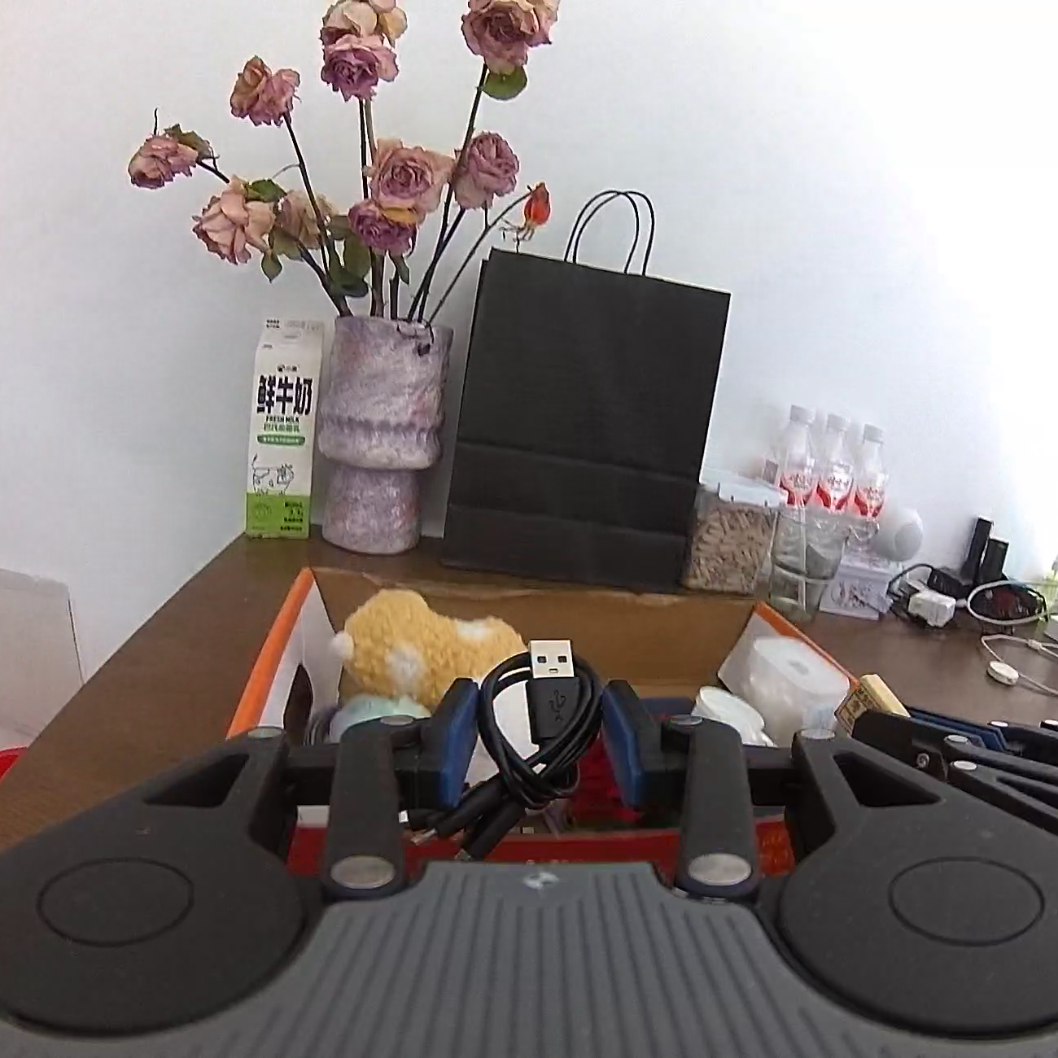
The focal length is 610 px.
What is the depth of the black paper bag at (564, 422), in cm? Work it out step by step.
Real size ≈ 24.7 cm
Edges: (461, 406), (704, 445)
Apparent size = √((704 − 461)² + (445 − 406)²) = 246 px
Distance from the camera = focal length × real size ÷ apparent size = 610 × 24.7 ÷ 246 = 61.2 cm
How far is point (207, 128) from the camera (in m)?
0.54
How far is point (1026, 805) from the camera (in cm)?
9.6
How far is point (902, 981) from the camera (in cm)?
3.7
